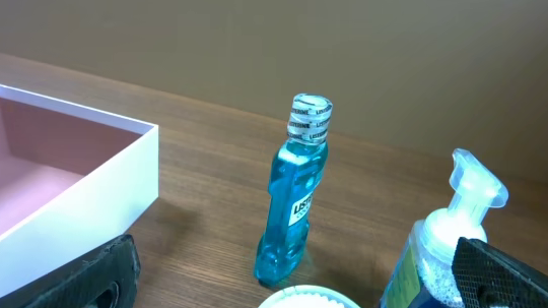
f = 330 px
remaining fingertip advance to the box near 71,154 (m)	0.252
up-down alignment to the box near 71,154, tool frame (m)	down: 0.106
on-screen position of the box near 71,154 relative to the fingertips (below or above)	above
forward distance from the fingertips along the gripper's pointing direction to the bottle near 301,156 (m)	0.149
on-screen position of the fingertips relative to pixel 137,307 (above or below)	above
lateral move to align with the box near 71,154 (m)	left: 0.265
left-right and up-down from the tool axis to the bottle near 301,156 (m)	left: 0.003; down: 0.050
